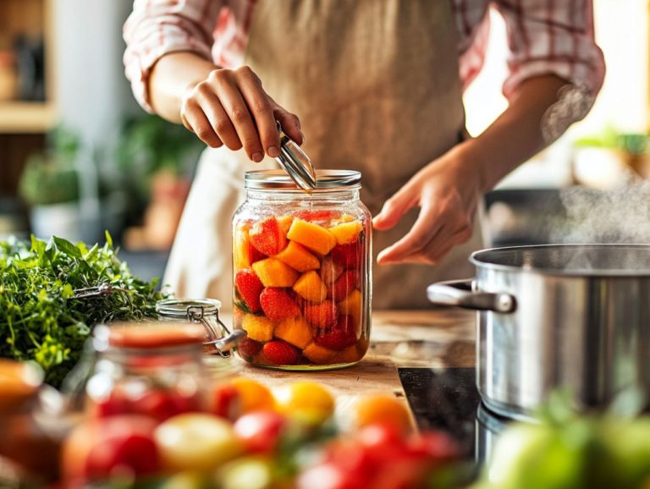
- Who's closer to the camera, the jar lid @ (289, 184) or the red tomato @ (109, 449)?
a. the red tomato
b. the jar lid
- a
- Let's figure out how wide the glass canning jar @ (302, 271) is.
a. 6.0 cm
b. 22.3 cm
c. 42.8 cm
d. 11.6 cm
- d
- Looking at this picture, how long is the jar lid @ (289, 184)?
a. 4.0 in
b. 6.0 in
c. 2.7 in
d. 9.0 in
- a
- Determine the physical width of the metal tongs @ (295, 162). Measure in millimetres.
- 23 mm
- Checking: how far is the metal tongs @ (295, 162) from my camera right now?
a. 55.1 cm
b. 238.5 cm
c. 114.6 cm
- c
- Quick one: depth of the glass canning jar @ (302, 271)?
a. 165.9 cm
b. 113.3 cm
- b
